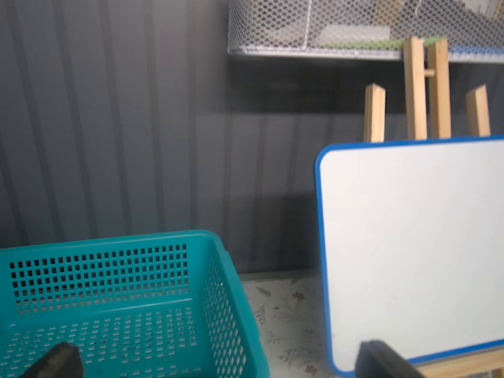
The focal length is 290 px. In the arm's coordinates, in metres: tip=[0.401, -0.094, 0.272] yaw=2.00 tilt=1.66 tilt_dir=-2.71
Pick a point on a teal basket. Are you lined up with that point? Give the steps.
Teal basket: at (115, 313)
Where the gripper would land, going straight down: below the image
Gap right in the image ≈ -0.161 m
Gap up in the image ≈ 0.279 m
Image right, in the arm's axes = (cos(yaw), sin(yaw)) = (cos(2.00), sin(2.00)) = (-0.416, 0.909)
Image up, in the arm's axes = (-sin(yaw), cos(yaw)) = (-0.909, -0.416)
Move = gap right × image right + gap up × image up = -0.161 × (-0.416, 0.909) + 0.279 × (-0.909, -0.416) = (-0.187, -0.262) m
New position = tip + move = (0.401, -0.094) + (-0.187, -0.262) = (0.214, -0.356) m
Length of the move = √((-0.187)² + (-0.262)²) = 0.322 m
Lined up (within 0.02 m)? 0.322 ≥ 0.02, so no
